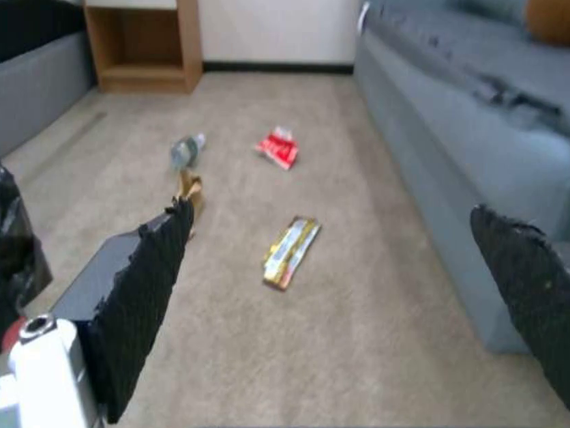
(1) The spot at pixel (67, 205) and the packet at (278, 147): how much farther off is the second one in cm? A rough figure will do.
Solution: The packet at (278, 147) is farther by 19 cm.
(2) Depth reading at the wrapper at (291, 251) in cm? A rough figure will do.
Solution: I'd say 73 cm.
(3) Depth reading at the spot at pixel (551, 148) in cm? A rough figure will do.
Solution: Maybe 39 cm.
(4) please estimate depth for the spot at pixel (129, 185)
Answer in cm. A rough figure will do.
Solution: Estimated at 95 cm.
(5) What is the true 3D distance from the wrapper at (291, 251) to the packet at (278, 147) in cm? A rough figure will do.
Solution: Somewhere around 41 cm.
(6) what is distance of the spot at pixel (326, 229) to the camera
Answer in cm. A rough figure will do.
Solution: Maybe 80 cm.
(7) camera to the spot at pixel (422, 261) distance pls
Answer in cm. A rough figure will do.
Solution: Roughly 72 cm from the viewpoint.
(8) Along the viewing direction, how far away is the spot at pixel (111, 194) in cm? A rough figure will do.
Solution: Depth: 91 cm.
